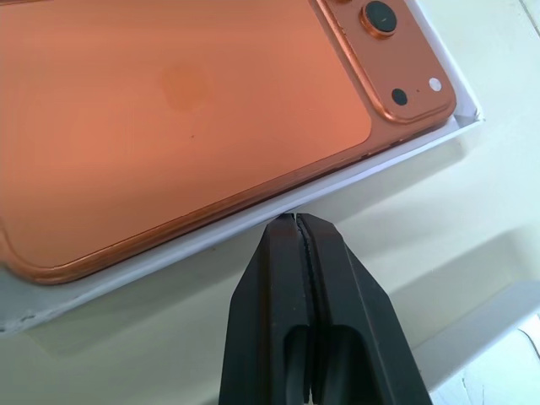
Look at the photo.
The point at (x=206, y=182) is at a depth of 9.0cm.
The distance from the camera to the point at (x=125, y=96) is 9.1cm.
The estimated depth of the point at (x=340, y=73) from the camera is 11.6cm.
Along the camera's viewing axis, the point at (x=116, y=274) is 8.3cm out.
